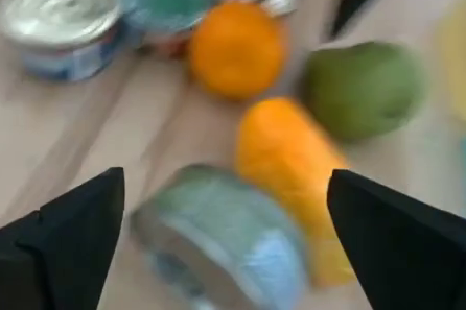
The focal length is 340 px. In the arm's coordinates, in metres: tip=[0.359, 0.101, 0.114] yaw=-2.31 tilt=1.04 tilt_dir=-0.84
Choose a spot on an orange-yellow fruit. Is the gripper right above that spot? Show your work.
Orange-yellow fruit: at (288, 159)
Where the gripper would land: (195, 238)
Gap right in the picture ≈ 0.059 m
Gap up in the picture ≈ 0.056 m
Picture right, in the arm's axes = (cos(yaw), sin(yaw)) = (cos(-2.31), sin(-2.31)) = (-0.674, -0.739)
Picture up, in the arm's axes = (-sin(yaw), cos(yaw)) = (0.739, -0.674)
Move = gap right × picture right + gap up × picture up = 0.059 × (-0.674, -0.739) + 0.056 × (0.739, -0.674) = (0.002, -0.081) m
Target = tip + move = (0.359, 0.101) + (0.002, -0.081) = (0.361, 0.020) m
Length of the move = √(0.002² + (-0.081)²) = 0.081 m
Lined up (within 0.02 m)? 0.081 ≥ 0.02, so no
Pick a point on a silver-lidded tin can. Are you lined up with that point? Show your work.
Silver-lidded tin can: at (56, 3)
Where the gripper would land: (195, 238)
Gap right in the picture ≈ -0.101 m
Gap up in the picture ≈ 0.166 m
Picture right, in the arm's axes = (cos(yaw), sin(yaw)) = (cos(-2.31), sin(-2.31)) = (-0.674, -0.739)
Picture up, in the arm's axes = (-sin(yaw), cos(yaw)) = (0.739, -0.674)
Move = gap right × picture right + gap up × picture up = -0.101 × (-0.674, -0.739) + 0.166 × (0.739, -0.674) = (0.191, -0.037) m
Target = tip + move = (0.359, 0.101) + (0.191, -0.037) = (0.550, 0.064) m
Length of the move = √(0.191² + (-0.037)²) = 0.195 m
Lined up (within 0.02 m)? 0.195 ≥ 0.02, so no
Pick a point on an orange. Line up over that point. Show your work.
Orange: at (237, 43)
Where the gripper would land: (195, 238)
Gap right in the picture ≈ 0.028 m
Gap up in the picture ≈ 0.134 m
Picture right, in the arm's axes = (cos(yaw), sin(yaw)) = (cos(-2.31), sin(-2.31)) = (-0.674, -0.739)
Picture up, in the arm's axes = (-sin(yaw), cos(yaw)) = (0.739, -0.674)
Move = gap right × picture right + gap up × picture up = 0.028 × (-0.674, -0.739) + 0.134 × (0.739, -0.674) = (0.080, -0.111) m
Target = tip + move = (0.359, 0.101) + (0.080, -0.111) = (0.439, -0.010) m
Length of the move = √(0.080² + (-0.111)²) = 0.137 m
Lined up before moving (within 0.02 m)? 0.137 ≥ 0.02, so no
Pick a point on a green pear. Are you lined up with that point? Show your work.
Green pear: at (363, 85)
Where the gripper would land: (195, 238)
Gap right in the picture ≈ 0.115 m
Gap up in the picture ≈ 0.111 m
Picture right, in the arm's axes = (cos(yaw), sin(yaw)) = (cos(-2.31), sin(-2.31)) = (-0.674, -0.739)
Picture up, in the arm's axes = (-sin(yaw), cos(yaw)) = (0.739, -0.674)
Move = gap right × picture right + gap up × picture up = 0.115 × (-0.674, -0.739) + 0.111 × (0.739, -0.674) = (0.005, -0.160) m
Target = tip + move = (0.359, 0.101) + (0.005, -0.160) = (0.364, -0.059) m
Length of the move = √(0.005² + (-0.160)²) = 0.160 m
Lined up (within 0.02 m)? 0.160 ≥ 0.02, so no
